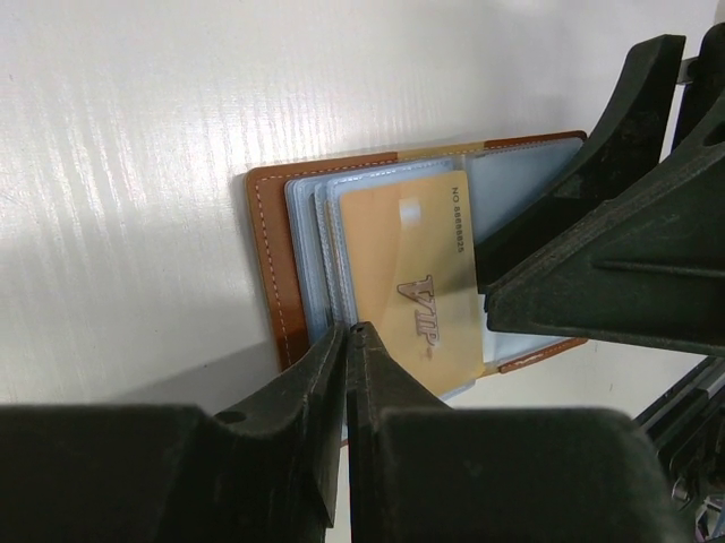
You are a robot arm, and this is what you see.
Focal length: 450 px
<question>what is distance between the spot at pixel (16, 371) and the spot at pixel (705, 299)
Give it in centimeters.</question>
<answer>It's about 19.2cm.</answer>
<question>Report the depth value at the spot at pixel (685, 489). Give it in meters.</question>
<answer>Depth: 0.364m.</answer>
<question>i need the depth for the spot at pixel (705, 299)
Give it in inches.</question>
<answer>Depth: 5.2in.</answer>
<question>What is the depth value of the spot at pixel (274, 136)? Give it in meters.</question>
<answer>It's 0.147m away.</answer>
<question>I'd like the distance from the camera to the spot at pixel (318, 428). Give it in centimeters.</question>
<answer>9.6cm from the camera.</answer>
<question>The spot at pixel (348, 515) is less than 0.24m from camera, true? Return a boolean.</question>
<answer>True</answer>
